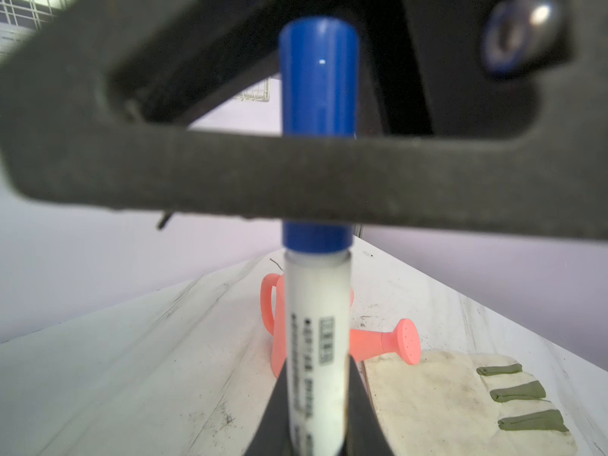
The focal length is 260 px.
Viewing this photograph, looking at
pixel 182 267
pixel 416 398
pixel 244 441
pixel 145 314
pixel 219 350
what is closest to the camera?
pixel 244 441

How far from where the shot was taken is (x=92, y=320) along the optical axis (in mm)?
397

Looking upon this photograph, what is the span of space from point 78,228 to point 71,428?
221mm

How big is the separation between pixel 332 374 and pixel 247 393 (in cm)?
31.8

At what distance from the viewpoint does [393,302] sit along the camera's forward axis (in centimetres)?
49.1

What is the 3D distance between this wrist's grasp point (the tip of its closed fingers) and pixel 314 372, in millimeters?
48

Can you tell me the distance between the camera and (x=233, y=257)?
548 millimetres

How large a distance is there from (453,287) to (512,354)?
21.9cm

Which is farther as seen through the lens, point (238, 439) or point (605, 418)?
point (605, 418)

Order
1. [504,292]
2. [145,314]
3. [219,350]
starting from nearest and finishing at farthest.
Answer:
[219,350] < [145,314] < [504,292]

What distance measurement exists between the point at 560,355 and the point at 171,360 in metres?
0.608

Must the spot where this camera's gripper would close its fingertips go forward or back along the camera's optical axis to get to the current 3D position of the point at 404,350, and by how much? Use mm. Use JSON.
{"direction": "forward", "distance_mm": 158}

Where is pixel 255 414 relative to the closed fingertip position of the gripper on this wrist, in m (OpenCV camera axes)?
(-0.059, 0.148, 0.204)

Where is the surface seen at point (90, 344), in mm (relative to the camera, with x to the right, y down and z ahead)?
(-280, 144, 362)

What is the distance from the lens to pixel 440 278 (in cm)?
63.0

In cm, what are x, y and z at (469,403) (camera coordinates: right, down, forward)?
(21.3, 20.9, 31.5)

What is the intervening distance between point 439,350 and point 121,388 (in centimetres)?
42.3

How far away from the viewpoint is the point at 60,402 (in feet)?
0.982

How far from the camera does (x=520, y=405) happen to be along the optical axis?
31.4 centimetres

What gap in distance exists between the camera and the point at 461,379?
1.124 ft

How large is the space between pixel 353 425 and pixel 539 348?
0.554 m

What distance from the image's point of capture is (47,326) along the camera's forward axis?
15.09 inches

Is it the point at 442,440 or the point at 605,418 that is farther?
the point at 605,418

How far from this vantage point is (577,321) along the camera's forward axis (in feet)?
1.463

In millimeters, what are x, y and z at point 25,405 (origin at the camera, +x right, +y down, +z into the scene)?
(-293, 175, 294)

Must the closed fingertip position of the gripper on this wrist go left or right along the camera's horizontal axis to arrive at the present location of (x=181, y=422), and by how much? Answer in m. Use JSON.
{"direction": "left", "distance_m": 0.135}

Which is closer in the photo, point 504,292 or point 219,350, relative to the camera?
point 219,350
